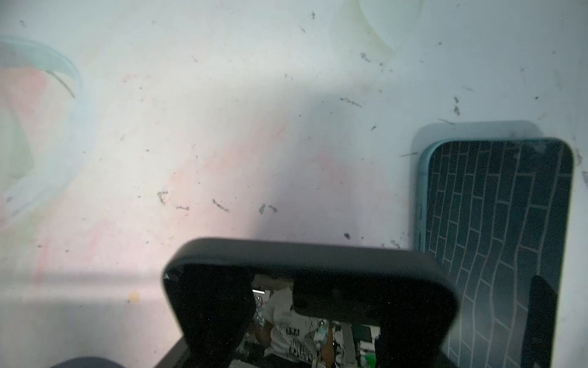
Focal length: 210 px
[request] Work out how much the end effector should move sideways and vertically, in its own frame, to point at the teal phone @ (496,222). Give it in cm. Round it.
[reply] Shift 10 cm right and 3 cm up.
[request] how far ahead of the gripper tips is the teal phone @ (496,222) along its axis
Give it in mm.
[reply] That'd be 24 mm.
